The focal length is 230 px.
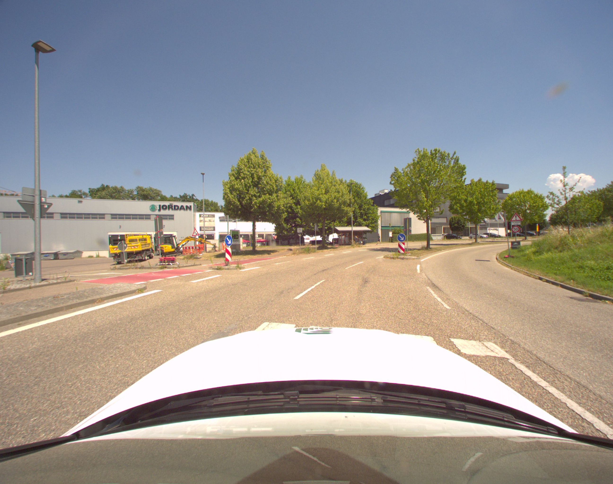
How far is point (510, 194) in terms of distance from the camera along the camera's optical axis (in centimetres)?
3766

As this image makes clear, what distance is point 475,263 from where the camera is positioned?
13.3 m

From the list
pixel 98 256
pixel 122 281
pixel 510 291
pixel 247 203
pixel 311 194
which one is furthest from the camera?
pixel 98 256

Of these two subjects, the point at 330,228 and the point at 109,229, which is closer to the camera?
the point at 330,228

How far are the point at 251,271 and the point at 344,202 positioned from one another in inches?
617

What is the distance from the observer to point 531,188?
3599cm

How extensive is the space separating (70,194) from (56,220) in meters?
49.7

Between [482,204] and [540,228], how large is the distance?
46933 millimetres

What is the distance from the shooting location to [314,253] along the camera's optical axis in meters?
20.7

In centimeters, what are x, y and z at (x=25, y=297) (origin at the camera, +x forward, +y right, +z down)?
(640, -797, 156)

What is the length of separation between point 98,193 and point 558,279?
110 m

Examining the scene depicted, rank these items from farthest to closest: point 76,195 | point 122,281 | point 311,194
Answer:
point 76,195 → point 311,194 → point 122,281

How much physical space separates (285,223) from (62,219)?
43103mm

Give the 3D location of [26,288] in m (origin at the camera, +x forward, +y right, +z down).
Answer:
(7.37, -9.14, 1.51)

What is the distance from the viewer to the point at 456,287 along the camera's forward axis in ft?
24.1

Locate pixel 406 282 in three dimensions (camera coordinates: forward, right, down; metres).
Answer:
(8.21, 3.43, 1.48)

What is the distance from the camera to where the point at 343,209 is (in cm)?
2422

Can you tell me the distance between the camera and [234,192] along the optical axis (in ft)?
66.6

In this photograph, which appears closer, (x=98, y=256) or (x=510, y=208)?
(x=510, y=208)

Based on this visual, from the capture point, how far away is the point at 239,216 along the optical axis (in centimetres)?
2253

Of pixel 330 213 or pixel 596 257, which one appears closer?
pixel 596 257

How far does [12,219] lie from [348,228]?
58.5 metres

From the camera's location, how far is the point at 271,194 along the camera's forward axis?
848 inches
